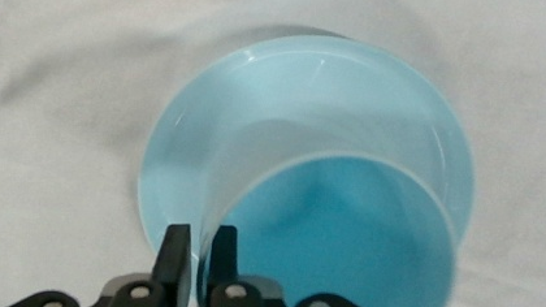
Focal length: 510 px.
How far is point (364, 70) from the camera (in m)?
0.266
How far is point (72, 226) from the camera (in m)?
0.310
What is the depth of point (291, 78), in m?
0.269
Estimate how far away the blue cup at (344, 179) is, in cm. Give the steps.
True size ≈ 18.5 cm
Edge pixels: (155, 127), (468, 213)
Size in pixels = √((468 − 155)² + (213 − 127)²) = 325 px
Depth = focal length × true size ÷ size in pixels = 510 × 18.5 ÷ 325 = 29.0 cm
